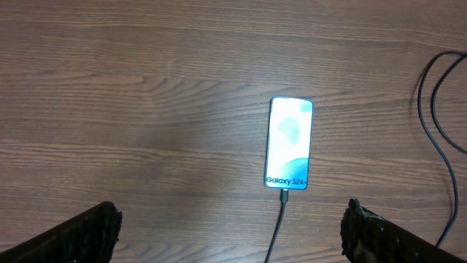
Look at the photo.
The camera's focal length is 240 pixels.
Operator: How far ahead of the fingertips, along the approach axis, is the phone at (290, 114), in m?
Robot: Around 0.31 m forward.
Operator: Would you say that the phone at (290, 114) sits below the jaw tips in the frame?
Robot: No.
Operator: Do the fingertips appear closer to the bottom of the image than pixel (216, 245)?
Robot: No.
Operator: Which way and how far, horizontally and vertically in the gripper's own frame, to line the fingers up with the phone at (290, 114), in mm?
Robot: You'd move 98 mm right and 82 mm down.
